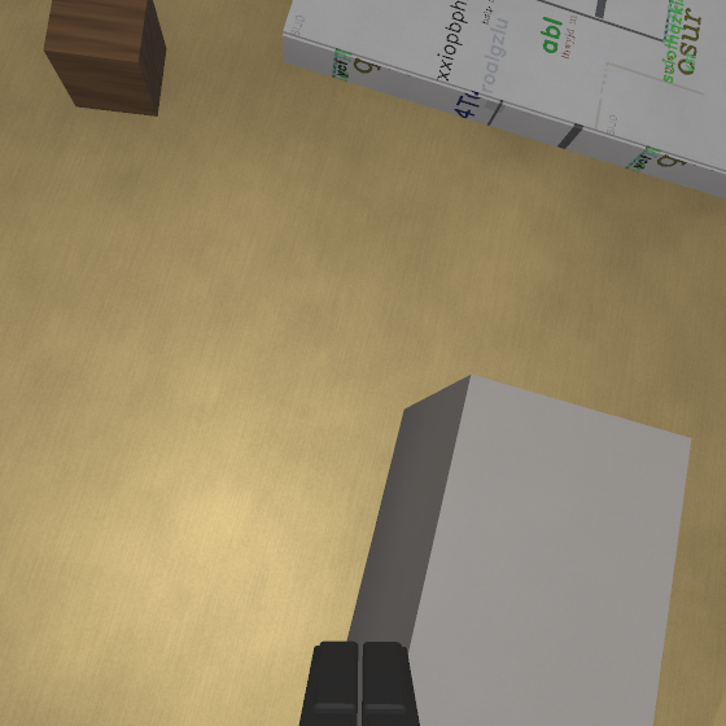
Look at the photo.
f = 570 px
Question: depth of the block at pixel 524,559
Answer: 12 centimeters.

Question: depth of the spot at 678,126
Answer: 22 centimeters.

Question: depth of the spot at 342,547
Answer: 19 centimeters.

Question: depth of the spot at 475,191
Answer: 22 centimeters.

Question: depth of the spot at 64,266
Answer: 19 centimeters.

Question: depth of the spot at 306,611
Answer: 18 centimeters.

